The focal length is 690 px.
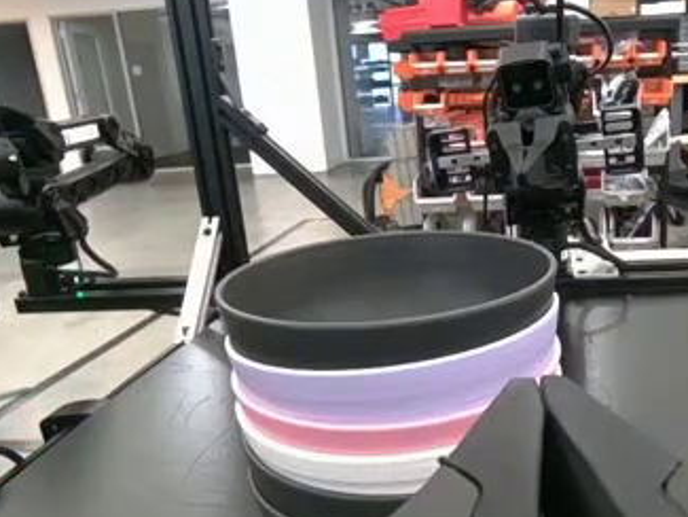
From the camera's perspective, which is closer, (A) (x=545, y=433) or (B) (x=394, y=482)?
(A) (x=545, y=433)

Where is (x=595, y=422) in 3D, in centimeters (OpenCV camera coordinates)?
(3.1, 2.0, 8.0)

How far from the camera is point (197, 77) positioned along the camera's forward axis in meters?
0.773

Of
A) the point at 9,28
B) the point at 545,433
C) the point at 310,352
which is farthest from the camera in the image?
the point at 9,28

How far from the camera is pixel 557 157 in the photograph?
0.547m

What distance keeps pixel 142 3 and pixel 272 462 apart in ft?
18.034

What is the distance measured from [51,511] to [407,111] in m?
2.190

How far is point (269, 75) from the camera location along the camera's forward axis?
541.0cm

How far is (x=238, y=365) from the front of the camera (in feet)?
0.912

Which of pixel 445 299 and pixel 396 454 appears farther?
pixel 445 299

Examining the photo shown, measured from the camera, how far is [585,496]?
2.80 inches

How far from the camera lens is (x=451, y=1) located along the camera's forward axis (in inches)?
84.70

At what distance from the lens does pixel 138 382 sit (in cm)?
64.3

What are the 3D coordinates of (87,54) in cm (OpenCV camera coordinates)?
(-178.8, -145.5, 535.5)

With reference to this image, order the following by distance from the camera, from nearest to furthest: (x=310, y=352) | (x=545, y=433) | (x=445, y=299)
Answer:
(x=545, y=433)
(x=310, y=352)
(x=445, y=299)

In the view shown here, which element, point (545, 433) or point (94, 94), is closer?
point (545, 433)

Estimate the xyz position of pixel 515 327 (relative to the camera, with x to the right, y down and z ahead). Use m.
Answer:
(0.066, 0.026, 0.255)

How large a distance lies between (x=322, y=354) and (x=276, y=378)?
23 millimetres

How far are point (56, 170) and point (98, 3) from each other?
4.928 metres

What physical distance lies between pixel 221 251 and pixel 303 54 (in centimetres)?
473.3

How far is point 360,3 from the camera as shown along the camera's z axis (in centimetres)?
526.5

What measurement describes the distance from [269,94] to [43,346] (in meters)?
2.791

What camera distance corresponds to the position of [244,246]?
821mm
